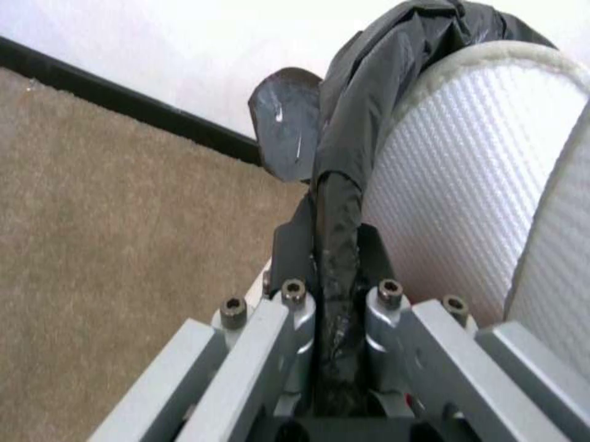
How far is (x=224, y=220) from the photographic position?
590mm

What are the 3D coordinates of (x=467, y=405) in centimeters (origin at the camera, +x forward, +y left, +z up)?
(6.3, -3.7, -3.0)

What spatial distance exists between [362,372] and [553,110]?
112mm

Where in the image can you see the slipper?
(468, 178)

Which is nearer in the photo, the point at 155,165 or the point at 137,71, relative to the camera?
the point at 137,71

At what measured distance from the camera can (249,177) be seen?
0.652 metres

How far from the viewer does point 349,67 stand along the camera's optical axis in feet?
0.431

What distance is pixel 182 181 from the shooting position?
58.0cm

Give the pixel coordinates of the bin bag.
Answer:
[369,92]

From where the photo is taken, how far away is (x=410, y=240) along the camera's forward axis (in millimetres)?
165

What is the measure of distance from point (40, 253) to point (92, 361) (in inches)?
5.82

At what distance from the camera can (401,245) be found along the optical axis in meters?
0.167

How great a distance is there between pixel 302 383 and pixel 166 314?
0.457 metres

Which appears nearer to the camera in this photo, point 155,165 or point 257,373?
point 257,373

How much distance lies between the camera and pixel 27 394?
0.384m

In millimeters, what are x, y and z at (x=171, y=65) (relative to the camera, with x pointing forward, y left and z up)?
(500, 206, 196)

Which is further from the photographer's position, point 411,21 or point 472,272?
point 472,272

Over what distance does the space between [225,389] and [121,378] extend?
461 millimetres

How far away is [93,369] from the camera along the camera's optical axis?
42.0 centimetres
